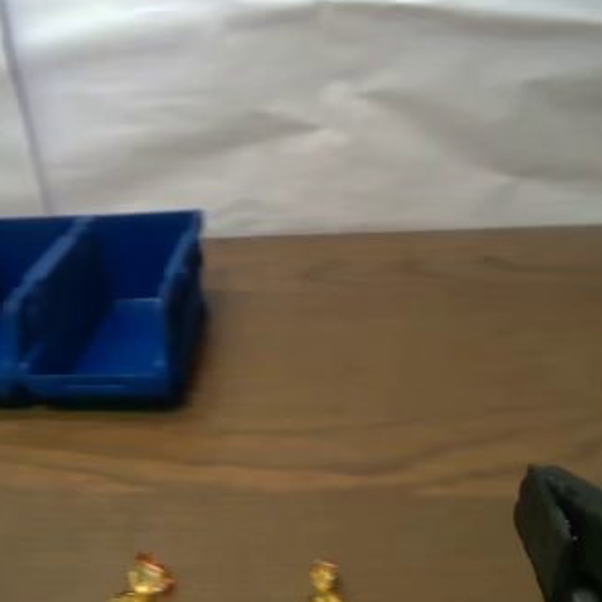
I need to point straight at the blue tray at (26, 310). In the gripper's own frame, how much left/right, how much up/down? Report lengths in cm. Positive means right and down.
[-14.7, 12.1]
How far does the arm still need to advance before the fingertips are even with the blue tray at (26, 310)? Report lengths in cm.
25.3
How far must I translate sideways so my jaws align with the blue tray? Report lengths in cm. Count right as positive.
-14.7
